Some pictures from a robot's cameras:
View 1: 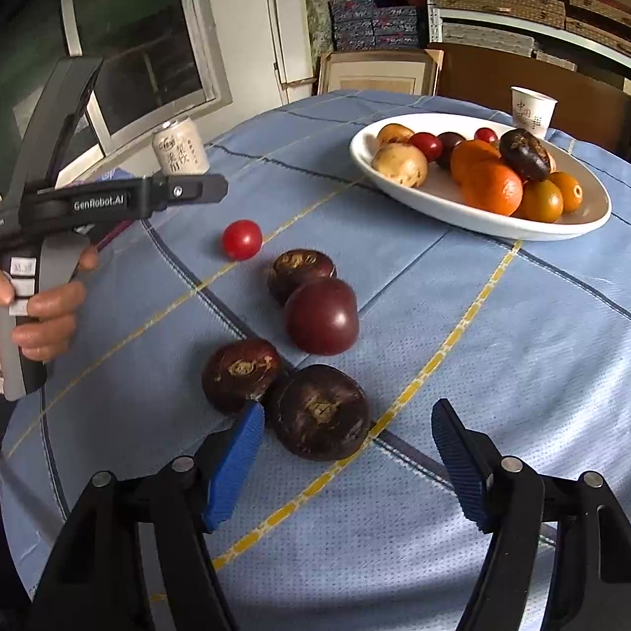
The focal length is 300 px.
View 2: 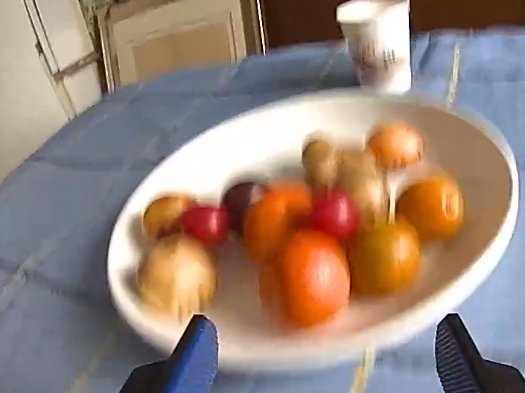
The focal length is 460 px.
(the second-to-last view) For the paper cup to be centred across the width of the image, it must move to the left.
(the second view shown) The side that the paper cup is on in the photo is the right.
